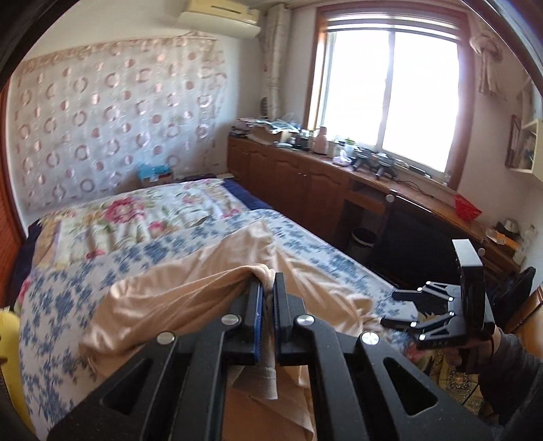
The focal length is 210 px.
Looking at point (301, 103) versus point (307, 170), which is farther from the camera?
point (301, 103)

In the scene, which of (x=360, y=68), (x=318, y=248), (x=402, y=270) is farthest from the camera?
(x=360, y=68)

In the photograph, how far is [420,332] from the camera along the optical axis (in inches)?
7.00

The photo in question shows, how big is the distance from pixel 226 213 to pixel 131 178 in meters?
1.275

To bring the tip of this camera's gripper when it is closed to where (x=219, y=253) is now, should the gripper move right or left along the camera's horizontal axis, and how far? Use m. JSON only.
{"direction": "left", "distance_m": 0.085}

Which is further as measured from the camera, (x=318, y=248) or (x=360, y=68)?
(x=360, y=68)

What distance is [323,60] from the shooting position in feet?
4.902

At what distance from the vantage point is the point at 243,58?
1.735 m

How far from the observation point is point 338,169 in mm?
1314

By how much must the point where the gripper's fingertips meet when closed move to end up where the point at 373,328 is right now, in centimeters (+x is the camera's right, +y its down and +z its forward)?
(15.8, 12.2, 13.0)

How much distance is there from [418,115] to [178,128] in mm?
2125

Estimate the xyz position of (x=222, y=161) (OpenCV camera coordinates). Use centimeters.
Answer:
(-52.5, -71.1, 222.8)

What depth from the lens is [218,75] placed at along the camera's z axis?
1.677m

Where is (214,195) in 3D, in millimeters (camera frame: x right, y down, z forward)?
(-348, -187, 1274)

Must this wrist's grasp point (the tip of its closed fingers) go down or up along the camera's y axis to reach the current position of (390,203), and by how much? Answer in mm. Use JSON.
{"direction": "up", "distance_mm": 114}

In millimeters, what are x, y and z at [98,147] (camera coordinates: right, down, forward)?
(-1507, -684, 1278)

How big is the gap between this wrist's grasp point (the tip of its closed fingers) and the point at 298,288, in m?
0.201

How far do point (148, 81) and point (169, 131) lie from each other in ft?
1.852

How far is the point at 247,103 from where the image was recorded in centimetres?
209.2

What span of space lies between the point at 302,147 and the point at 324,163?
0.463 metres

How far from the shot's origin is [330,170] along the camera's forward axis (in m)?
1.364

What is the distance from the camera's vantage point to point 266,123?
5.622ft

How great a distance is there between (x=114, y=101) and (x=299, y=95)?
174.9 cm

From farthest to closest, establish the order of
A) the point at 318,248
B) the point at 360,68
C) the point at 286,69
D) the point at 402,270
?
the point at 286,69 > the point at 360,68 > the point at 402,270 > the point at 318,248

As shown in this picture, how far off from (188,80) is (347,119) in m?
1.533

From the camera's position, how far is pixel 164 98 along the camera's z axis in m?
1.486
